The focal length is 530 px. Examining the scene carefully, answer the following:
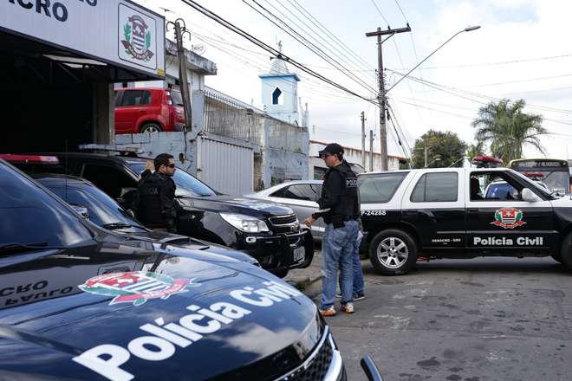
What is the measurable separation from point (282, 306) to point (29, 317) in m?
0.89

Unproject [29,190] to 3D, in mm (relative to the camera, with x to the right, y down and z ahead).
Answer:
(-1437, 2, 2947)

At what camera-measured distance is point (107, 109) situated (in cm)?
1181

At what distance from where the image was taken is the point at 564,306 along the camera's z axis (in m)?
5.86

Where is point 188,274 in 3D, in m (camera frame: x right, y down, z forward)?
(-0.41, 0.35, 2.23)

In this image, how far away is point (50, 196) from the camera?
3.03m

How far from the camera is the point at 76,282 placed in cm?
199

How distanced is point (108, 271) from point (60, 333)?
62 cm

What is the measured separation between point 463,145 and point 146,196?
65004 millimetres

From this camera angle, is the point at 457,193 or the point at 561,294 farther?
the point at 457,193

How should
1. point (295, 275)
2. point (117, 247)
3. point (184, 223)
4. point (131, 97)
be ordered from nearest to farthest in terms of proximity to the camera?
point (117, 247) < point (184, 223) < point (295, 275) < point (131, 97)

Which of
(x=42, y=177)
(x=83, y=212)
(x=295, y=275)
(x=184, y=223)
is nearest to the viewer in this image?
(x=83, y=212)

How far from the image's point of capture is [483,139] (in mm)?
36469

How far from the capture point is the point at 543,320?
5.31 m

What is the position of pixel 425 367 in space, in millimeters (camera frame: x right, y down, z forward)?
(1084, 1373, 4070)

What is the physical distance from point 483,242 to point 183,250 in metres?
6.32

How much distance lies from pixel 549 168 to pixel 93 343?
2194 centimetres

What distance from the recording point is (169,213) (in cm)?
589

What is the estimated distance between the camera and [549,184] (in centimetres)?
2044

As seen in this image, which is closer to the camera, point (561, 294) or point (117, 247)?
point (117, 247)

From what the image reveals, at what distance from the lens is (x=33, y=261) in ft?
7.48

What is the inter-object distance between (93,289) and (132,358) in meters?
0.54

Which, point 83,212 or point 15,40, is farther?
point 15,40
